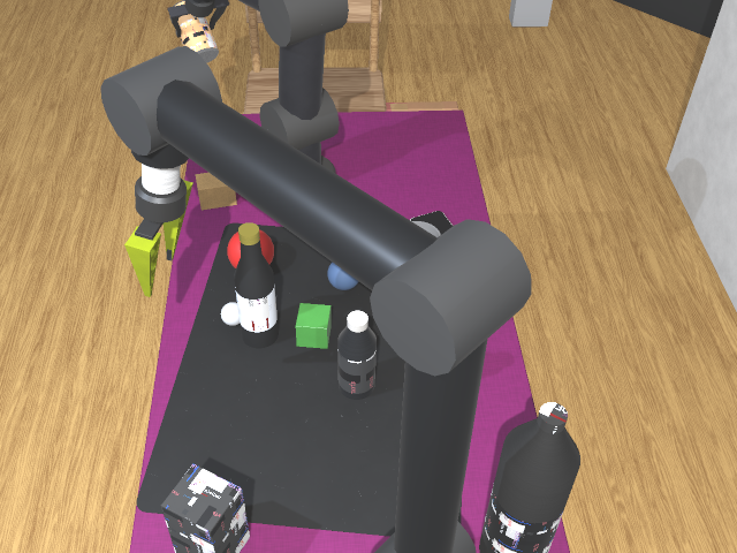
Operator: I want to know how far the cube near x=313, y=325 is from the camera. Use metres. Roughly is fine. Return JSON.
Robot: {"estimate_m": 1.3}
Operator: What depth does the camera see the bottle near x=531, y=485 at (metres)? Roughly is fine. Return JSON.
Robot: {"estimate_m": 0.9}
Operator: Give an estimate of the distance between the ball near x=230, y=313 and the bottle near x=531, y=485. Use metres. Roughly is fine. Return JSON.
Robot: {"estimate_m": 0.6}
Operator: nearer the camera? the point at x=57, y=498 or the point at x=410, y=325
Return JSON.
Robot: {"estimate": "point at x=410, y=325"}
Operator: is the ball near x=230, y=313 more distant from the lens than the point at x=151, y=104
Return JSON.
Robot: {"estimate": true}
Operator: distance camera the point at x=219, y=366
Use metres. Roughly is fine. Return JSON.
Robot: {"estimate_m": 1.3}
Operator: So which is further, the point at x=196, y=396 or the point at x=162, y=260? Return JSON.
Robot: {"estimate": "point at x=162, y=260"}
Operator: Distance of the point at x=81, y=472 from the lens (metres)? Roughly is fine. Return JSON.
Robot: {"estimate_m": 2.2}
